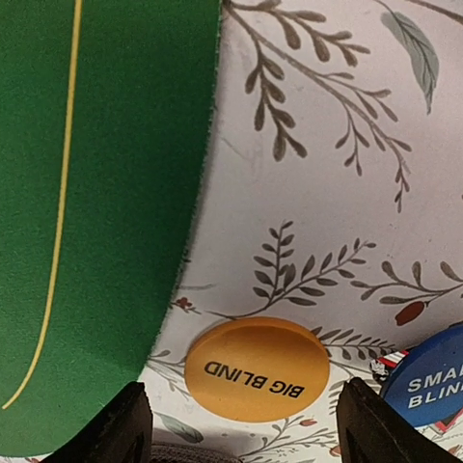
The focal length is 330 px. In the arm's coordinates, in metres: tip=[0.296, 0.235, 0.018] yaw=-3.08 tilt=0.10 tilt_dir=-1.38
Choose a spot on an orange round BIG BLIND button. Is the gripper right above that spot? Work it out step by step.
Orange round BIG BLIND button: at (256, 370)
Going straight down, the gripper lands at: (244, 383)
Gap right in the picture: about 0.004 m
Gap up in the picture: about 0.006 m
Picture right, in the arm's axes = (cos(yaw), sin(yaw)) = (cos(-3.08), sin(-3.08)) = (-0.998, -0.062)
Picture up, in the arm's axes = (-sin(yaw), cos(yaw)) = (0.062, -0.998)
Move = gap right * picture right + gap up * picture up = 0.004 * (-0.998, -0.062) + 0.006 * (0.062, -0.998) = (-0.004, -0.006) m
Goal = tip + move = (0.296, 0.235) + (-0.004, -0.006) = (0.292, 0.229) m
Length of the move = sqrt((-0.004)^2 + (-0.006)^2) = 0.007 m
Lined up (within 0.02 m)? 0.007 < 0.02, so yes
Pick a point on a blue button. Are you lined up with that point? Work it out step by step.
Blue button: at (447, 370)
Going straight down, the gripper lands at: (244, 383)
Gap right in the picture: about 0.067 m
Gap up in the picture: about 0.005 m
Picture right, in the arm's axes = (cos(yaw), sin(yaw)) = (cos(-3.08), sin(-3.08)) = (-0.998, -0.062)
Picture up, in the arm's axes = (-sin(yaw), cos(yaw)) = (0.062, -0.998)
Move = gap right * picture right + gap up * picture up = 0.067 * (-0.998, -0.062) + 0.005 * (0.062, -0.998) = (-0.067, -0.009) m
Goal = tip + move = (0.296, 0.235) + (-0.067, -0.009) = (0.229, 0.226) m
Length of the move = sqrt((-0.067)^2 + (-0.009)^2) = 0.068 m
Lined up (within 0.02 m)? 0.068 >= 0.02, so no
